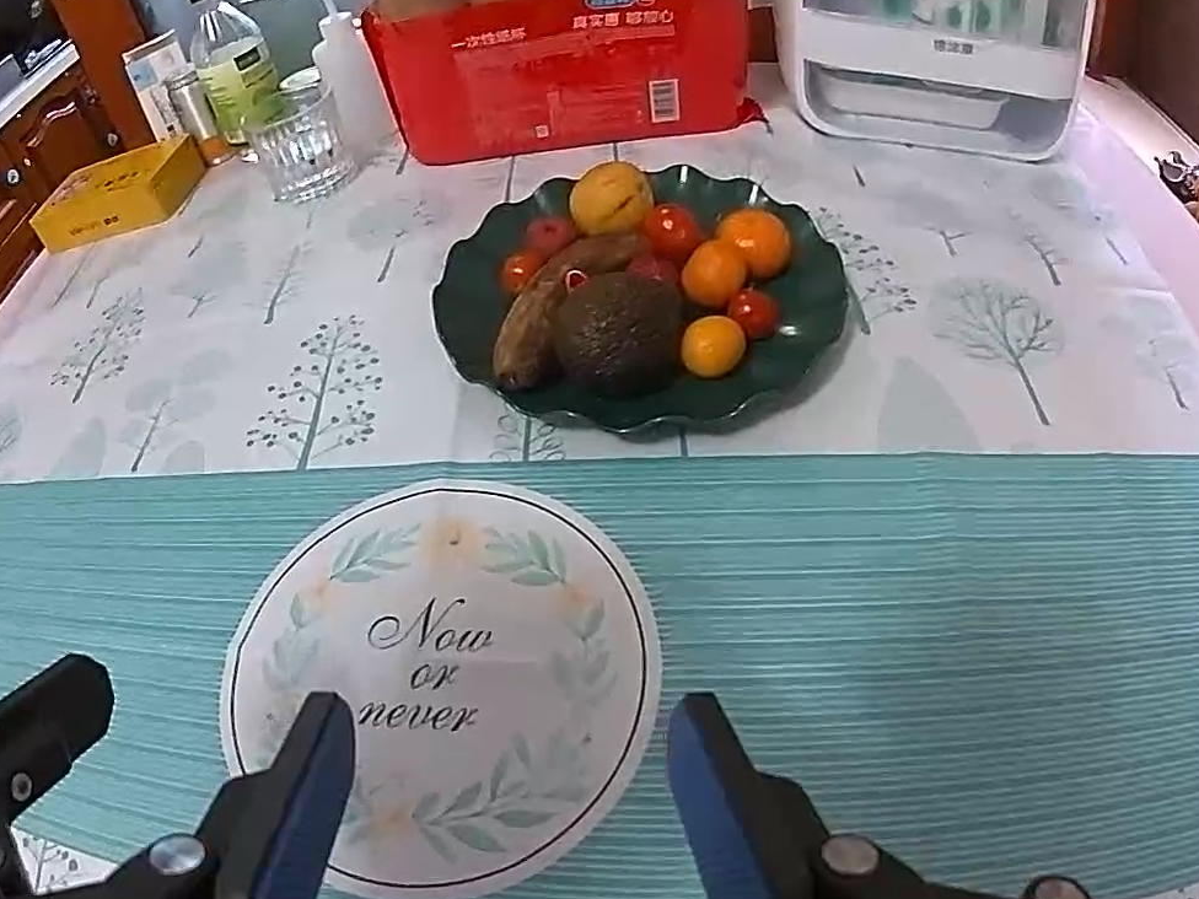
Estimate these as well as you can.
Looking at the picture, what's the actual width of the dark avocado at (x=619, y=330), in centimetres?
Best guess: 6.5 cm.
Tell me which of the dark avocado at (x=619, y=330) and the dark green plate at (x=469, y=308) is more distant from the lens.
The dark green plate is the more distant one.
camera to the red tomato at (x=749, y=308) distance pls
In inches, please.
Roughly 15.3 in.
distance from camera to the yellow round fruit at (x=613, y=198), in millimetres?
I'd estimate 434 mm.
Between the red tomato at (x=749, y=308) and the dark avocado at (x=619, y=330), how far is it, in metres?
They're about 0.088 m apart.
